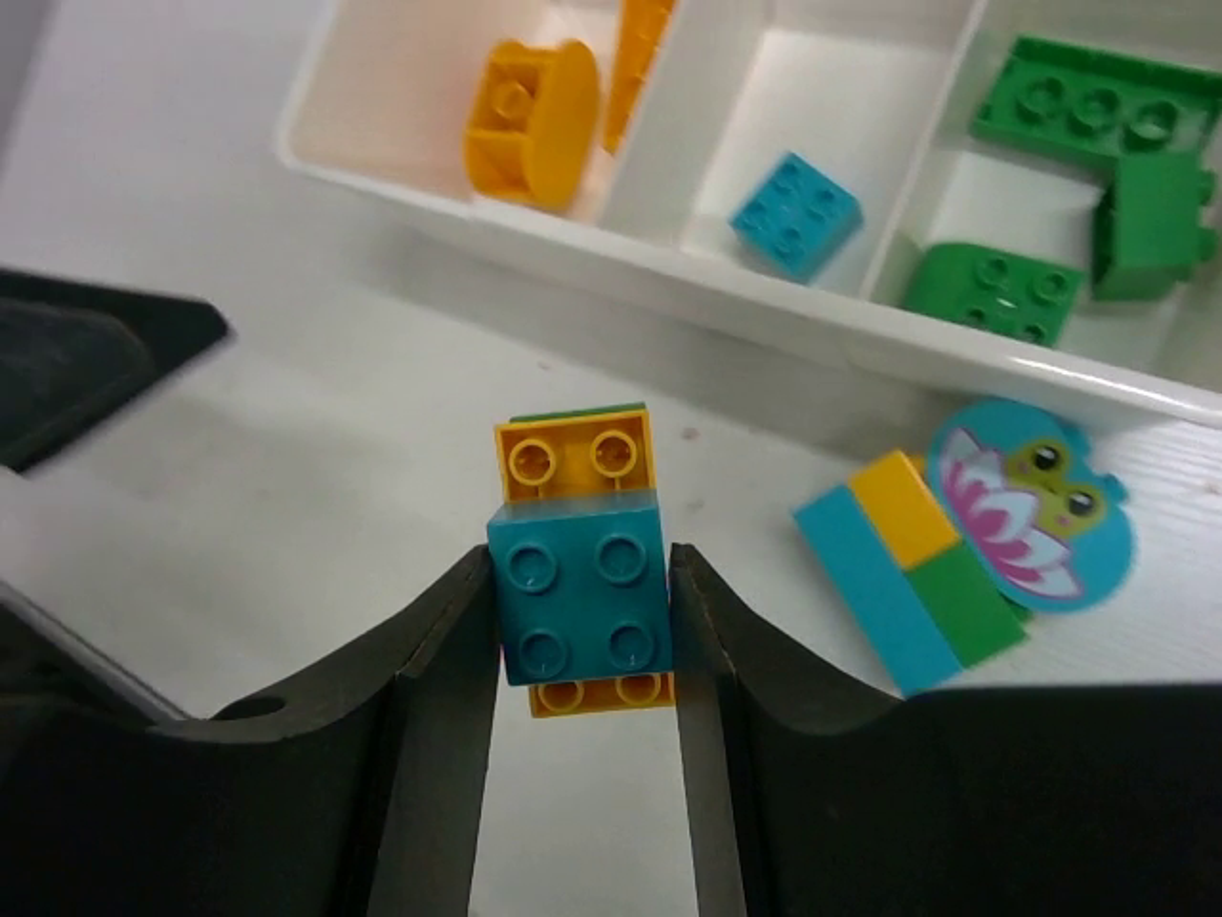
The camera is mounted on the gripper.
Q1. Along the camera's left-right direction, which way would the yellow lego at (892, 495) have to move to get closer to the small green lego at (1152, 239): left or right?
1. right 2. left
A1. 1. right

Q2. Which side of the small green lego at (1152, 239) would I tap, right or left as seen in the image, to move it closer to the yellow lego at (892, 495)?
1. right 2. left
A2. 1. right

